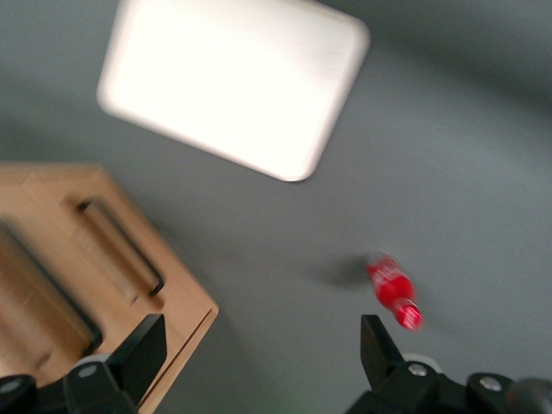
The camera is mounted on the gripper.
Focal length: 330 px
Figure out whether point (x=174, y=392) or point (x=189, y=344) is nearer the camera.
Point (x=189, y=344).

Guess how far point (x=508, y=260) is from the lens. Answer in cm.
~54.4 cm.

What distance separates point (x=494, y=385) from the camera (cm)?
~8.6 cm.

Point (x=143, y=346) vs point (x=527, y=100), which is nearer the lens?
Point (x=143, y=346).

From this vantage point, how far off is point (x=20, y=361) (cm)?
~29.4 cm.

Point (x=527, y=100) to point (x=494, y=385), how far (cm)?
~56.5 cm.

